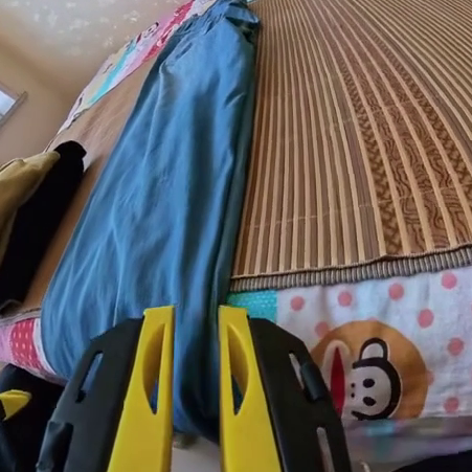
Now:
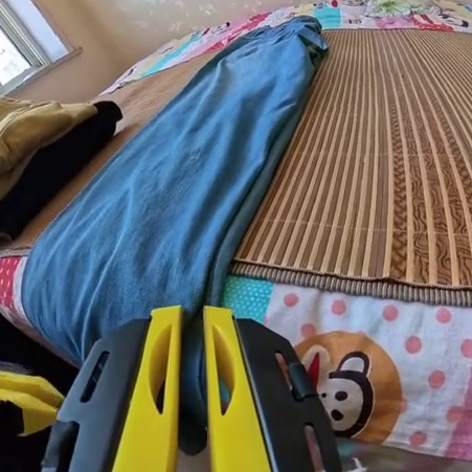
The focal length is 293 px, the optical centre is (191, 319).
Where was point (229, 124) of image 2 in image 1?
[187, 132]
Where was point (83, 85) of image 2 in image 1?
[39, 129]
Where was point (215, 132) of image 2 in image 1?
[175, 145]
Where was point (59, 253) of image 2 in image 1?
[68, 308]
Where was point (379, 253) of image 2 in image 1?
[370, 231]
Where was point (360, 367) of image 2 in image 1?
[380, 352]
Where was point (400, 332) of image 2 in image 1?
[410, 308]
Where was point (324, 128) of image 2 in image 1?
[282, 109]
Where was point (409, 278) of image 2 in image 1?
[407, 250]
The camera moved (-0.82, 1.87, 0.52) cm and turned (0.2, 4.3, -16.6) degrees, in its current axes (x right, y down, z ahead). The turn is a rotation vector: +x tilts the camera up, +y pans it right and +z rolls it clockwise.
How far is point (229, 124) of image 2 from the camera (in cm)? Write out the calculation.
Same point in image 1: (187, 132)
Lens distortion: too large to triangulate
Depth by eye: about 27.8 cm
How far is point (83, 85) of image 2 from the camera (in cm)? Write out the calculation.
Same point in image 1: (39, 129)
Lens distortion: too large to triangulate
Depth by eye: about 136.8 cm
